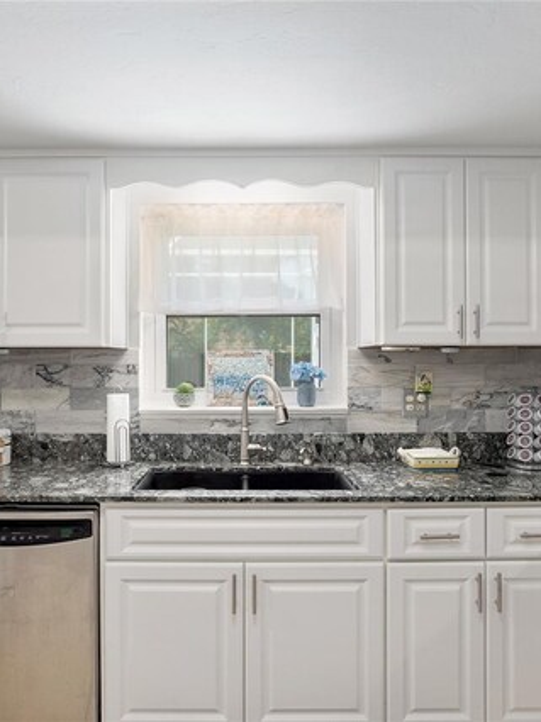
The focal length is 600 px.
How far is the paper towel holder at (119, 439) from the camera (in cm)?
241.2
